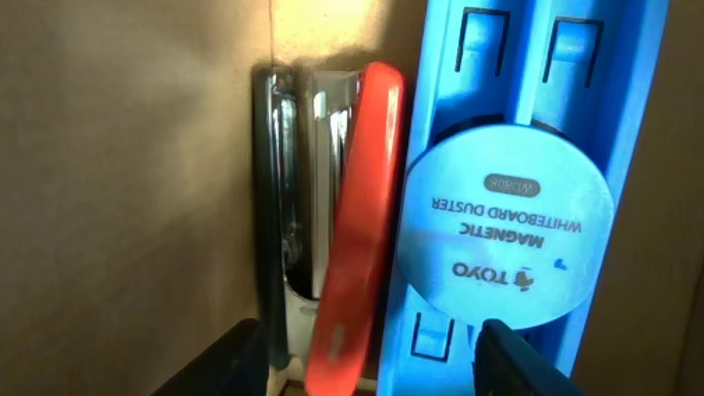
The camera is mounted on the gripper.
If the items were listed from top to bottom as they appear in the image, would the blue magnetic whiteboard duster near <527, 141> come before the red-and-chrome stapler near <340, 246>?
Yes.
Swiping on a touchscreen showing this image from the red-and-chrome stapler near <340, 246> straight over to the blue magnetic whiteboard duster near <527, 141>, would the swipe go left or right?
Right.
Hauling the red-and-chrome stapler near <340, 246> over to the blue magnetic whiteboard duster near <527, 141>, which side of the red-and-chrome stapler near <340, 246> is the trailing side, right or left?
Left.
